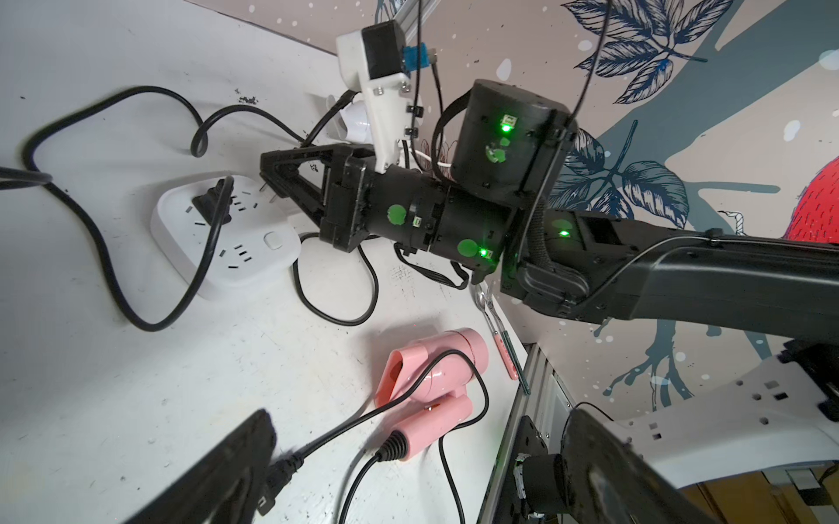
The arm sets a ruler down so it separates the pink blow dryer at (441, 391) from the black plug at (205, 202). Which side of the ruler is the black plug at (205, 202) on in the image, left or right? Answer: left
Compared with panning right, does panning the camera left carry less or more chance of the white power strip at (258, 248) blocking the middle of the view? Answer: more
Would a block dropped immediately to the image-right of the white power strip at (258, 248) crowd the space between the white power strip at (258, 248) and the pink blow dryer at (441, 391)? Answer: yes
